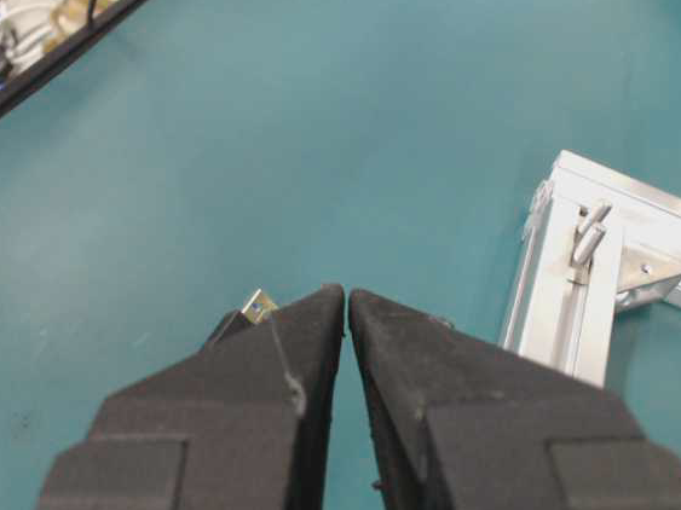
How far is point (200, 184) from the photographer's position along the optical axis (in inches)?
11.53

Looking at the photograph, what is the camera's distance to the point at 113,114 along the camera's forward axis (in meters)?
0.305

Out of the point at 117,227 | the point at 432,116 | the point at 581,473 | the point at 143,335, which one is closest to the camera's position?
the point at 581,473

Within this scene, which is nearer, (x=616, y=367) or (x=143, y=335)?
(x=143, y=335)

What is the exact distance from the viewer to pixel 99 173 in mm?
285

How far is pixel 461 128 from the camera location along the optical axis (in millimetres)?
351

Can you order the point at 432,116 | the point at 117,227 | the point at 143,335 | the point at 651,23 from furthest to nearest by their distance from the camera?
the point at 651,23
the point at 432,116
the point at 117,227
the point at 143,335

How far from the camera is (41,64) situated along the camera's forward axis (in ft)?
1.020

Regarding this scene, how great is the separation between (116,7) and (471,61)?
0.167 meters

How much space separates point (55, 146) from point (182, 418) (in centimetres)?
23.6

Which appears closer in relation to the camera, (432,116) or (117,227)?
(117,227)

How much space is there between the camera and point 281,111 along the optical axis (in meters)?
0.330

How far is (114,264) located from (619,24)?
32.2cm

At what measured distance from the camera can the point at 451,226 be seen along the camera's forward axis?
31.0 cm

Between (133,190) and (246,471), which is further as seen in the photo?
(133,190)

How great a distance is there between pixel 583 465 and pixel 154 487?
3.8 cm

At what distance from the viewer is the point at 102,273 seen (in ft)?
0.845

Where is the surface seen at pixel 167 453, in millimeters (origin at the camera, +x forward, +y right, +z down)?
(71, -16, 18)

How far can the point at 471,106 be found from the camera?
36.2cm

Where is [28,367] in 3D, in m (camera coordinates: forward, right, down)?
(0.230, -0.092, 0.033)

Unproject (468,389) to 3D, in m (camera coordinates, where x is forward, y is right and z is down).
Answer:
(0.084, 0.014, 0.014)

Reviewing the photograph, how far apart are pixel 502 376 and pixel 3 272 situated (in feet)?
0.669

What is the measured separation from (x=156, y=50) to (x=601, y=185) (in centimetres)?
19.1
